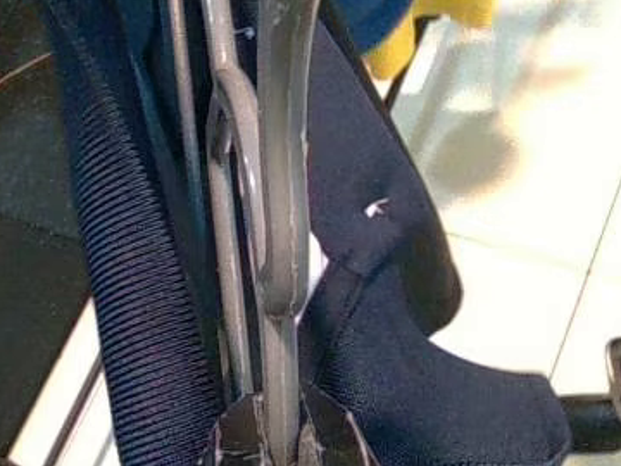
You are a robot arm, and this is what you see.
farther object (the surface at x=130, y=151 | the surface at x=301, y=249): the surface at x=130, y=151
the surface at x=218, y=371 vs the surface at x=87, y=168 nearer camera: the surface at x=218, y=371
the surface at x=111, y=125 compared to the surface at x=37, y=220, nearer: the surface at x=111, y=125
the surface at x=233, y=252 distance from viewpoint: 11.1 centimeters
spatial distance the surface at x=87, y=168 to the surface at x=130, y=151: 1.0 centimeters
